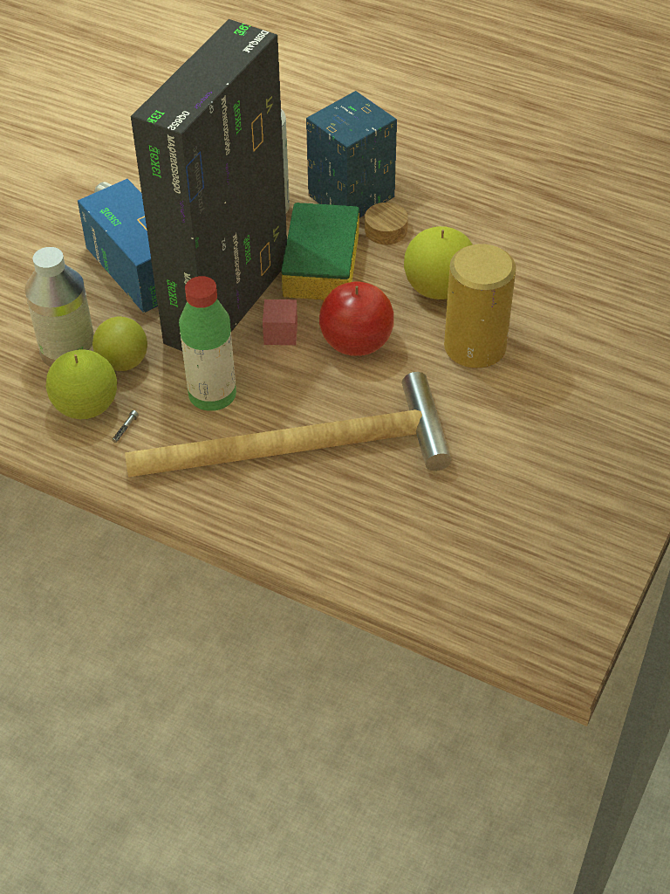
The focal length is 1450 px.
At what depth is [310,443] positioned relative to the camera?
1437 millimetres

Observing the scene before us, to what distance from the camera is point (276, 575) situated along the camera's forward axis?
136.1cm

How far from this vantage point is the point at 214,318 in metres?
1.402

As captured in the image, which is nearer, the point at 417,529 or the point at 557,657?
the point at 557,657

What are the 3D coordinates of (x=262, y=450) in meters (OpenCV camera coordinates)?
(-0.072, 0.003, 1.432)

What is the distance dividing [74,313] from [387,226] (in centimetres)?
37.9

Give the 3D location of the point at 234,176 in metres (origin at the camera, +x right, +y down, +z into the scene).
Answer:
(-0.099, -0.266, 1.427)

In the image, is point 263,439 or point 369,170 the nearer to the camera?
point 263,439

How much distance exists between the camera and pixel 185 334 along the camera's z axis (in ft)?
4.638

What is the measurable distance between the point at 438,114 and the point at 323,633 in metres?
0.738

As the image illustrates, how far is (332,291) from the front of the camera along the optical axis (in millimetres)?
1512

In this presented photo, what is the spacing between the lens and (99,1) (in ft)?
6.415

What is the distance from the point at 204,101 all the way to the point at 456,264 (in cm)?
30.0

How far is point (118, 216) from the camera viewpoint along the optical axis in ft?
5.165

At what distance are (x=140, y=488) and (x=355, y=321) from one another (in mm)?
277

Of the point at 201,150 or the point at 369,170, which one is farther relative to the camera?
the point at 369,170

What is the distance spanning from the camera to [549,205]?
1686 mm
